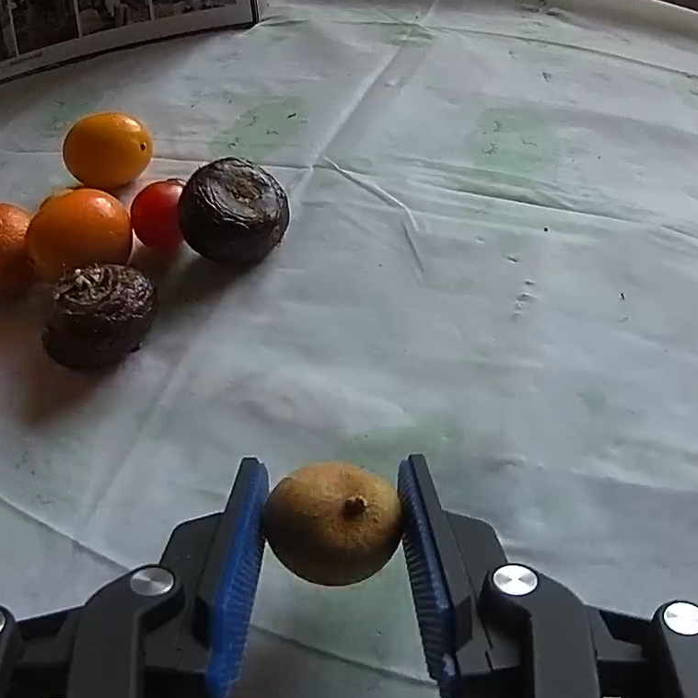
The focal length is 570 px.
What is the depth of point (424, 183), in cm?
22.4
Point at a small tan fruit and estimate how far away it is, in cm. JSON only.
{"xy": [330, 521], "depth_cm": 10.0}
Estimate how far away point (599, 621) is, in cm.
6.9
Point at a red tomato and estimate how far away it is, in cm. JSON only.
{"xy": [156, 205], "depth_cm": 20.2}
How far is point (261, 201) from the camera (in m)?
0.197
